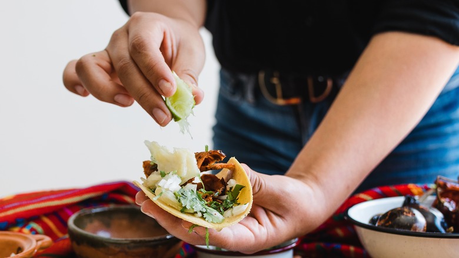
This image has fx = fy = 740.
[INFO] the bowl rim near (105, 238) longest dimension: 109 mm
[INFO] measured depth of the taco near (197, 185): 716 mm
